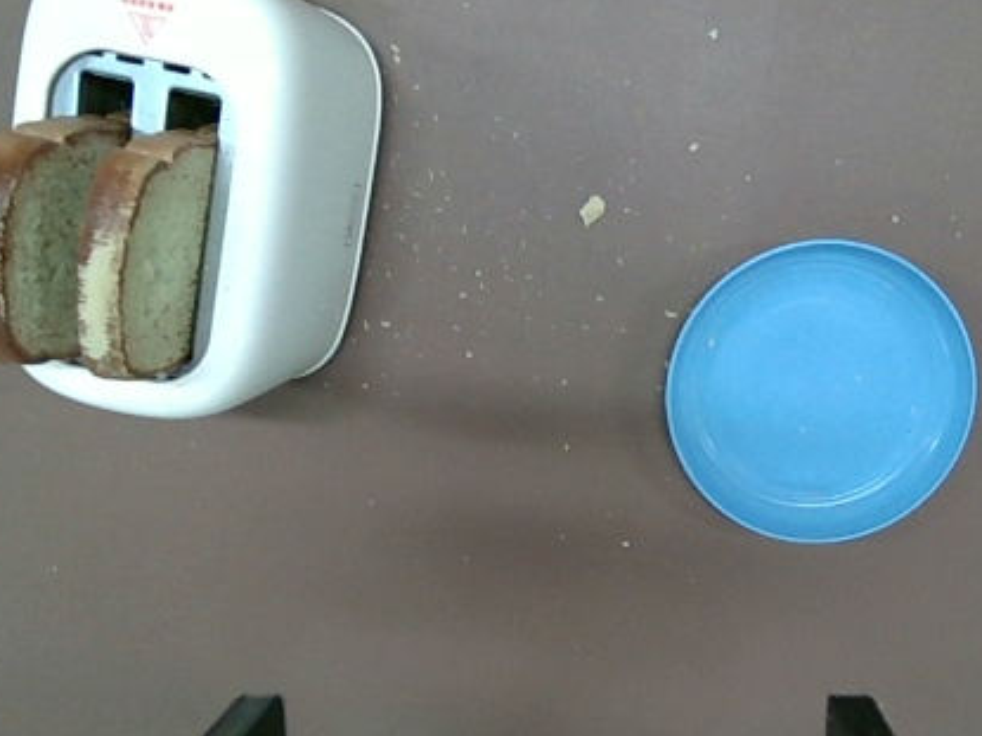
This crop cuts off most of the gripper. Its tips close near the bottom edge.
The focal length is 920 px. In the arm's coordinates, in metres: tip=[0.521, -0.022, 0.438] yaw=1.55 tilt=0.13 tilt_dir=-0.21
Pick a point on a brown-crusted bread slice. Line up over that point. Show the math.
Brown-crusted bread slice: pixel (27, 178)
Going straight down, the gripper lands at: (615, 318)
Error right in the picture ≈ -0.228 m
Error up in the picture ≈ 0.098 m
Picture right, in the arm's axes = (cos(yaw), sin(yaw)) = (cos(1.55), sin(1.55)) = (0.021, 1.000)
Picture up, in the arm's axes = (-sin(yaw), cos(yaw)) = (-1.000, 0.021)
Move = error right × picture right + error up × picture up = -0.228 × (0.021, 1.000) + 0.098 × (-1.000, 0.021) = (-0.103, -0.226) m
New position = tip + move = (0.521, -0.022) + (-0.103, -0.226) = (0.418, -0.248) m
Distance to move = √((-0.103)² + (-0.226)²) = 0.248 m
Lined up to begin with (within 0.02 m)? 0.248 ≥ 0.02, so no
